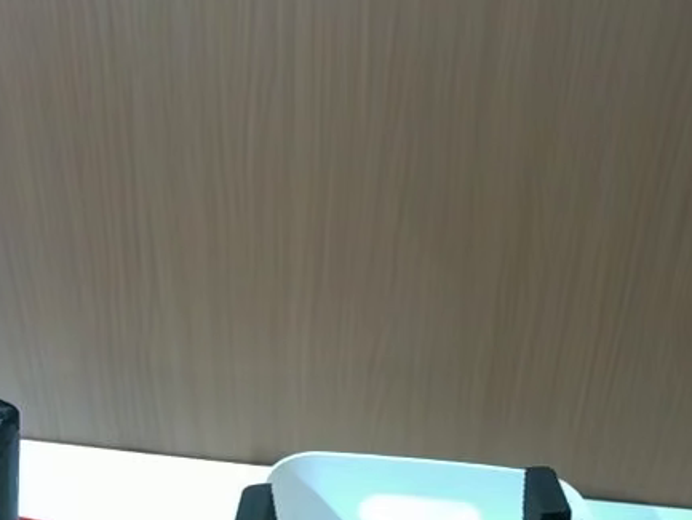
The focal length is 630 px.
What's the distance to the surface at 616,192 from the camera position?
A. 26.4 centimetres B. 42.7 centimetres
B
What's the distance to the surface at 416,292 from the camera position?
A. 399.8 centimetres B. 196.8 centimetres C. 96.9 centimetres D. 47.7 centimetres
D
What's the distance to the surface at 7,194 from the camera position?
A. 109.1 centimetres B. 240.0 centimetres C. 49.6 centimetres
C
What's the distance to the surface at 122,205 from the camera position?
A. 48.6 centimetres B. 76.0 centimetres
A
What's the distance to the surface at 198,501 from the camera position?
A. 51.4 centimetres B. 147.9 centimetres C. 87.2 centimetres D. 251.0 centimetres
A
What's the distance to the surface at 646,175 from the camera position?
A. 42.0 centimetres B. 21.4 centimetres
A
